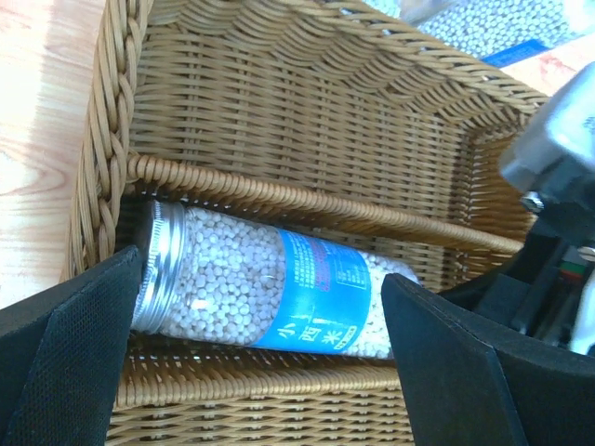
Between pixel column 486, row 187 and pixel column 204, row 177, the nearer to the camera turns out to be pixel column 204, row 177.
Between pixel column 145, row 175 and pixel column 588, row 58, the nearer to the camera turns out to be pixel column 145, row 175.
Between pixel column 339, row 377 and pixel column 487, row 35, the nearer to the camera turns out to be pixel column 339, row 377.
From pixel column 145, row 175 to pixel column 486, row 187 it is ten inches.
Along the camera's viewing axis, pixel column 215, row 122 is nine inches out.
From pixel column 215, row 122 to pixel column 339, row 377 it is six inches.
